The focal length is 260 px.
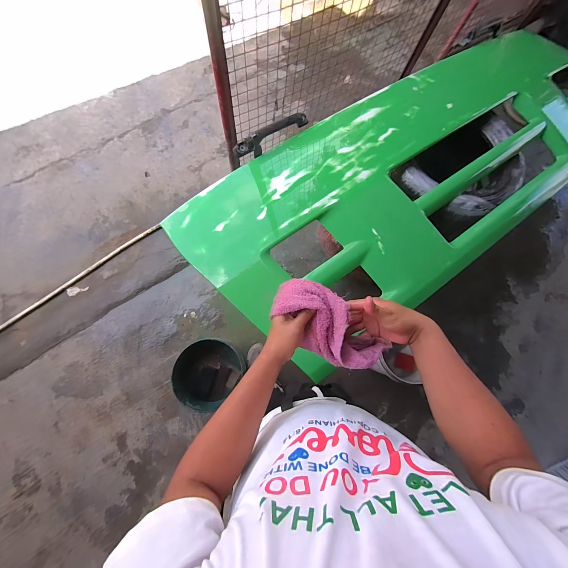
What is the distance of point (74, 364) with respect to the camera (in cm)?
126.3

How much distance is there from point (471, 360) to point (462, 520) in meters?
1.68

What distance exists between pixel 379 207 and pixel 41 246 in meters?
1.71

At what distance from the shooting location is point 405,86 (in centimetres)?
97.5

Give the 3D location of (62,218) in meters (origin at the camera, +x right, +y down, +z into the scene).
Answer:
(-1.235, -0.362, 1.434)

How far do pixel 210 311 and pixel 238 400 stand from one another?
1078 mm

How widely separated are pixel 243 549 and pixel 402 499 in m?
0.15

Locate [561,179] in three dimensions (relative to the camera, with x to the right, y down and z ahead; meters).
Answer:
(1.008, -0.380, 0.943)

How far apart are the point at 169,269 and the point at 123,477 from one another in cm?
101.7

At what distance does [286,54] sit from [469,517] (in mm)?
1437

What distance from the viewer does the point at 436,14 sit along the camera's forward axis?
133.4cm

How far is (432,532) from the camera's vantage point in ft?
0.67

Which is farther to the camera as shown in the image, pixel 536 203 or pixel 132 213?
pixel 132 213

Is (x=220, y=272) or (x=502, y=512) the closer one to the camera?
(x=502, y=512)

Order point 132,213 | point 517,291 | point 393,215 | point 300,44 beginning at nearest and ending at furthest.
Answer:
point 393,215 → point 300,44 → point 132,213 → point 517,291

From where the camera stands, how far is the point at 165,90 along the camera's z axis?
168.8 cm

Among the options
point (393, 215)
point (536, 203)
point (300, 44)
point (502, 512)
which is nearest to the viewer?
point (502, 512)

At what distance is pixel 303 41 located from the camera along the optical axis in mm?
1057

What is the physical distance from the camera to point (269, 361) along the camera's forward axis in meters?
0.43

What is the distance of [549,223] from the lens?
1736 mm

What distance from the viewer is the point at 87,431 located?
1.21 m

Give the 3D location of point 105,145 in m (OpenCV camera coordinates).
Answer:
(-1.092, -0.840, 1.569)

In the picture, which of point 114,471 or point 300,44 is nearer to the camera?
point 300,44
